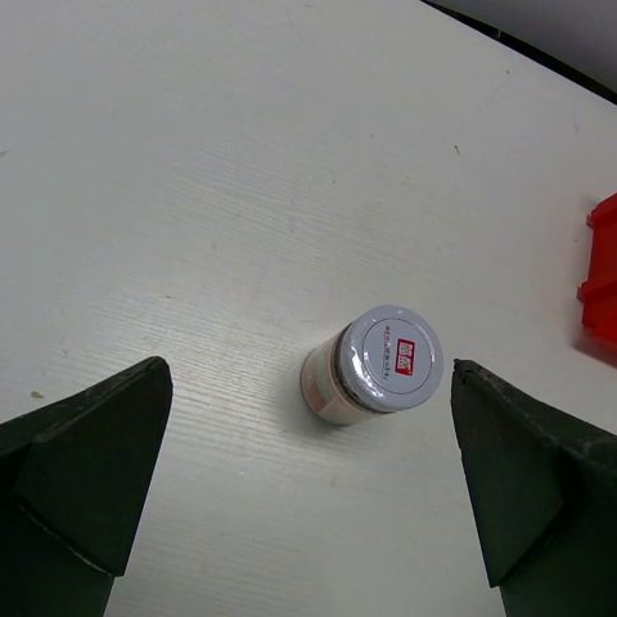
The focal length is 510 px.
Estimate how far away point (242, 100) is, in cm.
41.9
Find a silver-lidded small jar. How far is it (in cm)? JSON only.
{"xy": [378, 366], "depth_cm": 28.3}
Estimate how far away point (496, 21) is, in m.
0.585
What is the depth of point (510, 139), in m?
0.514
